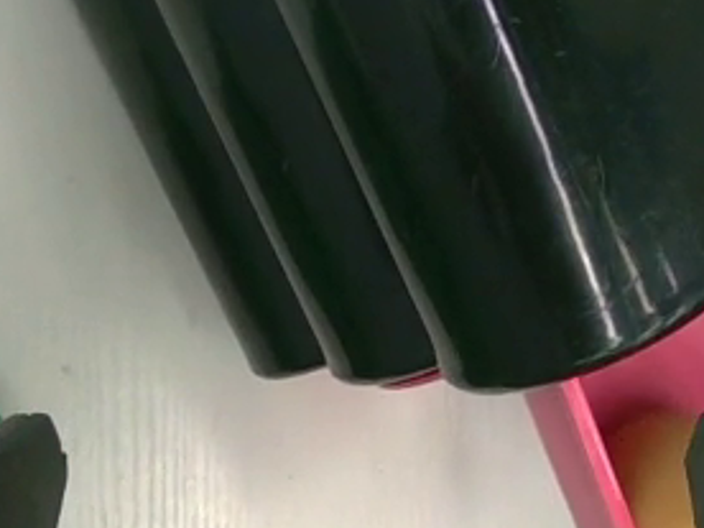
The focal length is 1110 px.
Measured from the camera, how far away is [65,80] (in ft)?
1.133

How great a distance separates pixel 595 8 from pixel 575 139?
0.082 feet

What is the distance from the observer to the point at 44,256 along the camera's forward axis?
338 millimetres

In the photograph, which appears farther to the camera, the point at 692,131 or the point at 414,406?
the point at 414,406

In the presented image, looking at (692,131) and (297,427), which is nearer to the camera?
(692,131)

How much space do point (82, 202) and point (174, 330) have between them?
0.049 metres

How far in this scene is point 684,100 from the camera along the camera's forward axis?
0.214 metres

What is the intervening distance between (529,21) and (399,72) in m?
0.027

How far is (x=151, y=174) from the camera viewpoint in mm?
355

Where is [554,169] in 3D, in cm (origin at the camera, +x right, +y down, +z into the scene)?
(3.8, -1.7, 20.5)

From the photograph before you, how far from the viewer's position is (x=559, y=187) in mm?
205

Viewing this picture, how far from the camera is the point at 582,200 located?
205 millimetres

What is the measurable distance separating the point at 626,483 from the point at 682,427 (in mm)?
24

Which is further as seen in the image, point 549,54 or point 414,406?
point 414,406

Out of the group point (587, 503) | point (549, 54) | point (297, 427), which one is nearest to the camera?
point (549, 54)

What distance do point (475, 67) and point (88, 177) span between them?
17.4cm

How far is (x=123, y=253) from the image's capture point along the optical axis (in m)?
0.349

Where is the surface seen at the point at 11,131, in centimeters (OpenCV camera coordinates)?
(-10.2, -4.0, 33.7)

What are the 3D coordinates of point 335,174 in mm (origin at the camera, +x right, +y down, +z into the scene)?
(-4, -21, 258)

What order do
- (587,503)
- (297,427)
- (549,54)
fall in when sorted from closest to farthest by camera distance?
1. (549,54)
2. (587,503)
3. (297,427)

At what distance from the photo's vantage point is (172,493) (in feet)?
1.149

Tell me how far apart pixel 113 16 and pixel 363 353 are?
12.6cm

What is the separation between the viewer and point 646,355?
27.0cm
